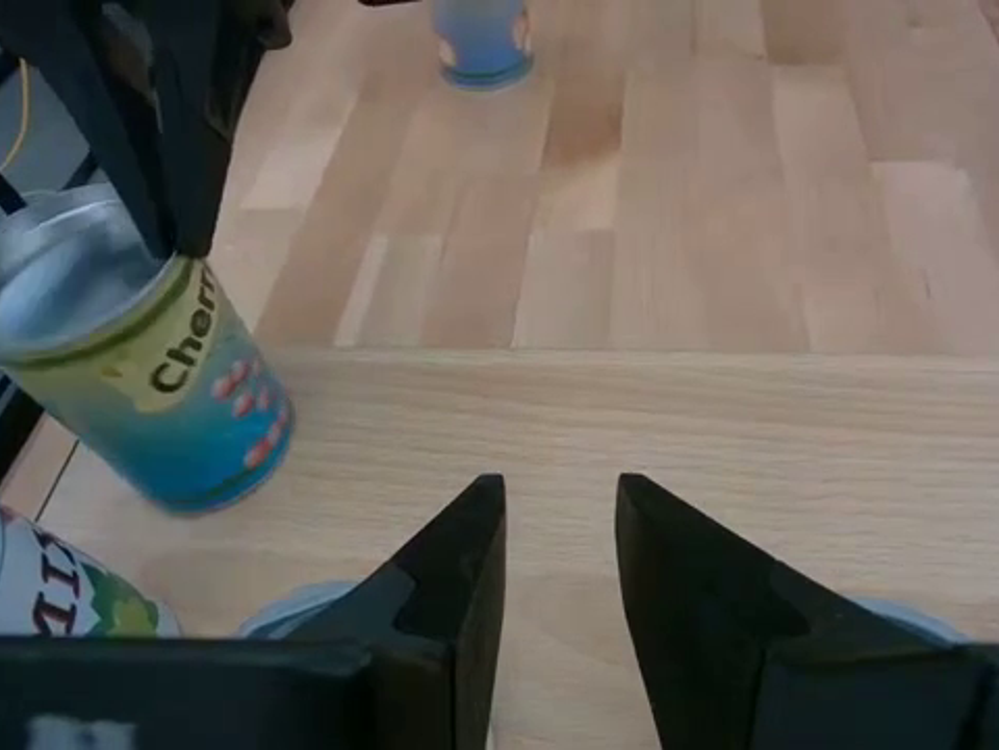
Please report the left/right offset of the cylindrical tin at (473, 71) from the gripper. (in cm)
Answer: left 2.7 centimetres
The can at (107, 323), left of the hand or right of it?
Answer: left
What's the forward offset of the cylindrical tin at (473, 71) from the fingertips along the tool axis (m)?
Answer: about 0.409 metres
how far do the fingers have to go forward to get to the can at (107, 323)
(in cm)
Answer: about 7.3 centimetres
